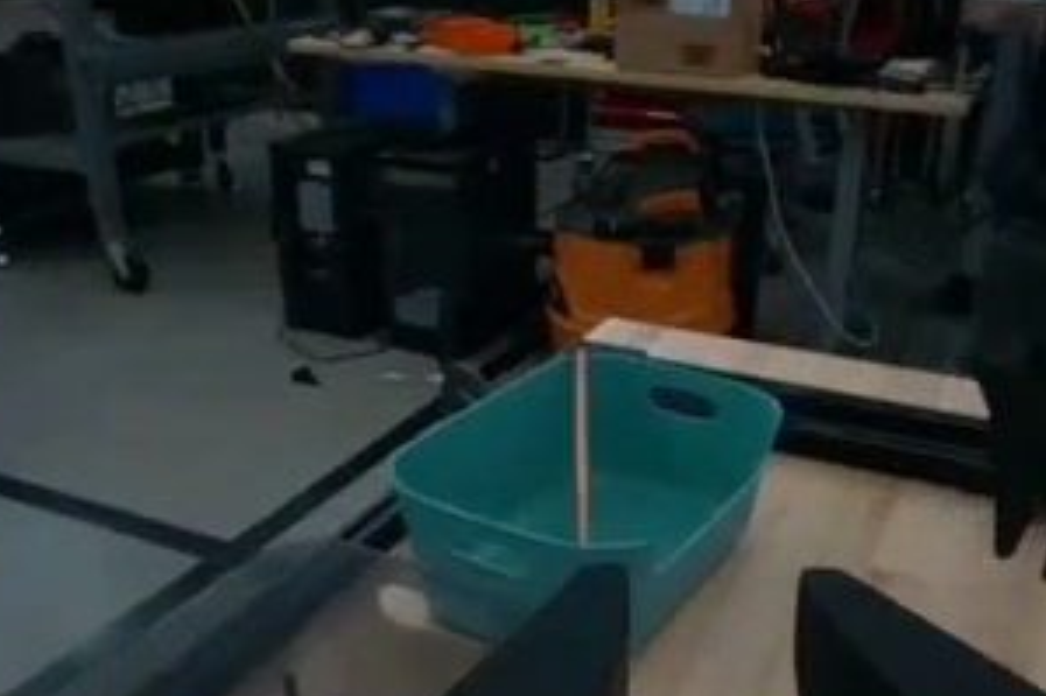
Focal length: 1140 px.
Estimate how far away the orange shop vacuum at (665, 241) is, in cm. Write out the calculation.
True size ~ 44.0 cm
Endpoints: (554, 241), (732, 241)
Size in pixels = 732 - 554 = 178 px
Depth = focal length * true size / size in pixels = 1140 * 44.0 / 178 = 281.8 cm
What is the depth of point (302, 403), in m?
2.808
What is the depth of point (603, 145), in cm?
329.8
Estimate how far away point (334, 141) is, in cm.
309.2
